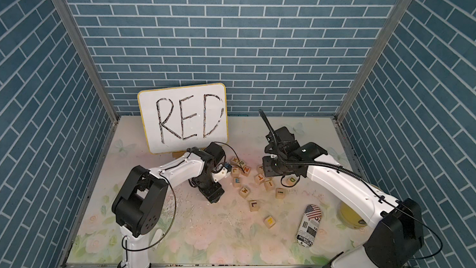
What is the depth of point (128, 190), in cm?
52.2
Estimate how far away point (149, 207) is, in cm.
49.9
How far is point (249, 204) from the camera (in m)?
0.919
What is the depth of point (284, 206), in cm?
93.0
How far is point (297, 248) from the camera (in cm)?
83.1
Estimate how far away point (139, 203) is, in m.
0.522
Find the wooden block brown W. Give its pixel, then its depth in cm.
(244, 191), 93.7 cm
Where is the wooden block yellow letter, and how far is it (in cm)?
(269, 221), 85.8 cm
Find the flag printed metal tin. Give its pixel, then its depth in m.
(313, 214), 0.876 m
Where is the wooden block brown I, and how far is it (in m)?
(269, 185), 0.960 m
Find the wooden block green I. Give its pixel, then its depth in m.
(280, 192), 0.938 m
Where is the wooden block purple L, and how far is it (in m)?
(254, 205), 0.897 m
